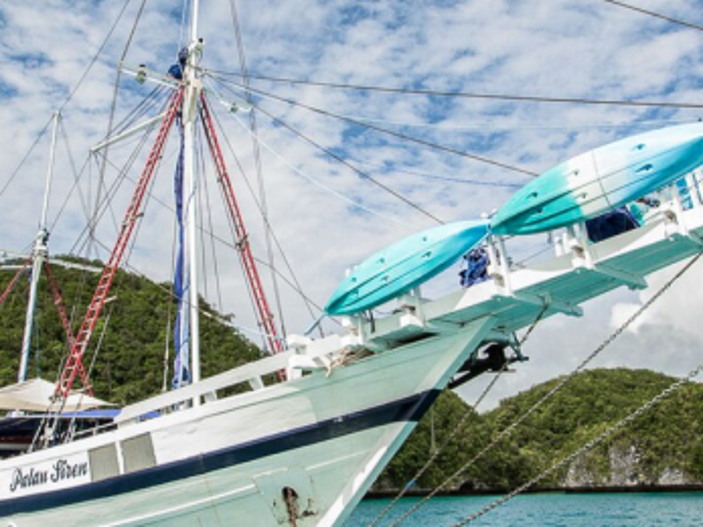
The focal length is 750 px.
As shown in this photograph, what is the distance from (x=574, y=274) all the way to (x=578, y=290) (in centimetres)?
117

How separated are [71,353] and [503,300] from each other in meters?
13.2

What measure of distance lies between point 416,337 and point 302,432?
269 cm

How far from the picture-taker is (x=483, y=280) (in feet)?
39.7

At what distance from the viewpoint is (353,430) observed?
1332 cm

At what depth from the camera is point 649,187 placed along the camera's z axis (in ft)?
31.0

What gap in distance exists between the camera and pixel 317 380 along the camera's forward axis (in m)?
13.4

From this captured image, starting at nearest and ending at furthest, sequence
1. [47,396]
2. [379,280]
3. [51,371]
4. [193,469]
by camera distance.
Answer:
1. [379,280]
2. [193,469]
3. [47,396]
4. [51,371]

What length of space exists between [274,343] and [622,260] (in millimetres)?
9425

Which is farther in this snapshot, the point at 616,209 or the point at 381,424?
the point at 381,424

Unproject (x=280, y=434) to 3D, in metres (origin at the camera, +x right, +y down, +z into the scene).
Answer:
(-1.29, 3.10, 13.59)

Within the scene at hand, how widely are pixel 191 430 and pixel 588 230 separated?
8.10 metres

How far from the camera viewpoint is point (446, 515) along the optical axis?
2422 inches

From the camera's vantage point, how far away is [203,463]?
14.0 m

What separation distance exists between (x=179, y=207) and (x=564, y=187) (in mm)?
12609

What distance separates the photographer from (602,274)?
430 inches

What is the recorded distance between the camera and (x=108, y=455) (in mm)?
15145

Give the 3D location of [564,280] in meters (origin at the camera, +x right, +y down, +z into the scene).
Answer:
(3.20, 0.26, 11.26)

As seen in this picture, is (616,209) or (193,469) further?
(193,469)

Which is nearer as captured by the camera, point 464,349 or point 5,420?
point 464,349

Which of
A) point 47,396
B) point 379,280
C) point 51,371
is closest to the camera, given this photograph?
point 379,280

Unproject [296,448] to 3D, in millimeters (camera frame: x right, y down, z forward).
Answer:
(-987, 3344, 13533)

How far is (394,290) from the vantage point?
11642 mm
